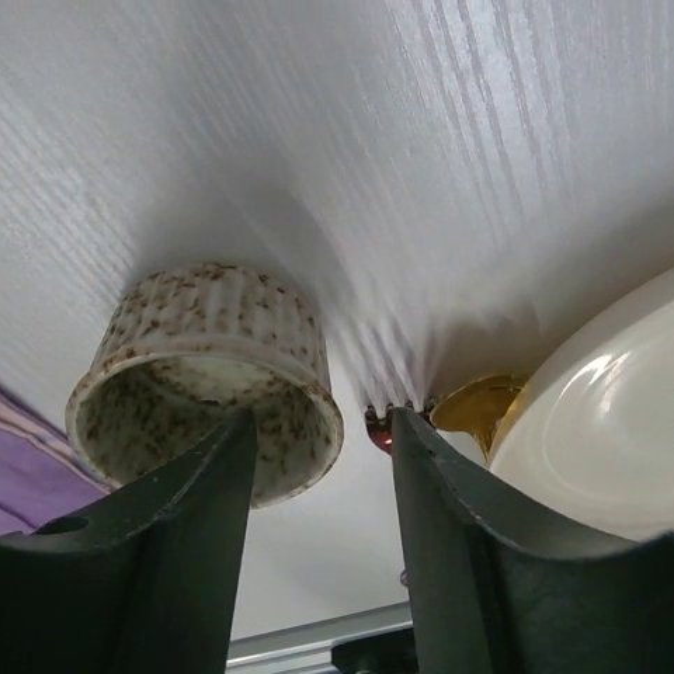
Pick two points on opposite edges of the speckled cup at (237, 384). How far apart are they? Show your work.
True size: about 5.8 cm
Opposite edges: (93, 362), (332, 399)
Apparent size = sqrt((332 - 93)^2 + (399 - 362)^2) = 242 px
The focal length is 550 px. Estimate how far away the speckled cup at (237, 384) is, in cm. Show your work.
Depth = focal length * true size / apparent size = 550 * 5.8 / 242 = 13.2 cm
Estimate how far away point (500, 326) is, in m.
0.177
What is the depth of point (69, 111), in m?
0.123
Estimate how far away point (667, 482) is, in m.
0.244
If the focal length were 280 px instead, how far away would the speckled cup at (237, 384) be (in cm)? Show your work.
Depth = focal length * true size / apparent size = 280 * 5.8 / 242 = 6.7 cm
